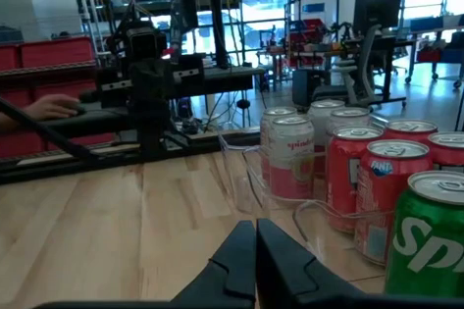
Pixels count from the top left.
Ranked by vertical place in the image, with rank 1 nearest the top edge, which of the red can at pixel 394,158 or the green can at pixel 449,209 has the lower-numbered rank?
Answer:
the red can
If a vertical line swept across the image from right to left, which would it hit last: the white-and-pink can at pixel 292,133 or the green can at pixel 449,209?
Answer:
the white-and-pink can
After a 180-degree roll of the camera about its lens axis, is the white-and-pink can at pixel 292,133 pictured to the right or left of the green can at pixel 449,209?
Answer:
right
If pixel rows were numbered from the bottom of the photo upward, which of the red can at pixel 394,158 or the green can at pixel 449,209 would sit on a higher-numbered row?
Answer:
the red can
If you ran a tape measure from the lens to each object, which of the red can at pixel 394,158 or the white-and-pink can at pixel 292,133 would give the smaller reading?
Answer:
the red can
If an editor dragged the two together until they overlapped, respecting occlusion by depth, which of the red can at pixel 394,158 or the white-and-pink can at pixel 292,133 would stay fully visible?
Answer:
the red can
